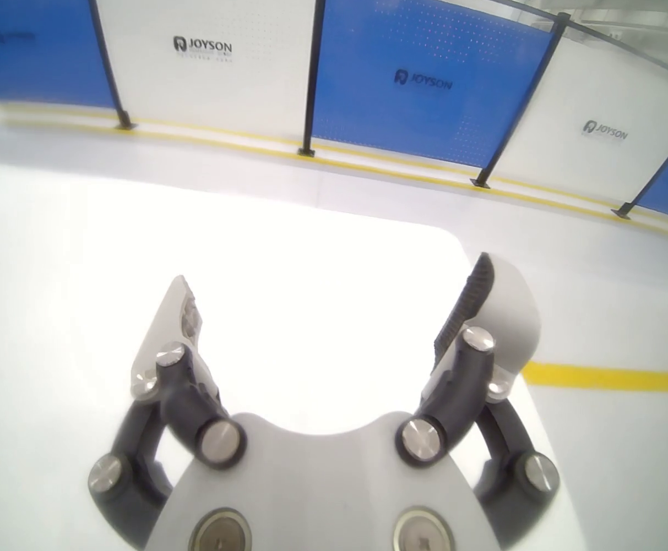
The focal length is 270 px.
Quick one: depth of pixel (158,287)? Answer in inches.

10.4 inches

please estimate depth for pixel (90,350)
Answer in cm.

20.9 centimeters

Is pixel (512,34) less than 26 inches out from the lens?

no

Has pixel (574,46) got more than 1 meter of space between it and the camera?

yes

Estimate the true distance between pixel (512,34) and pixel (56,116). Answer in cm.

349.4 centimeters

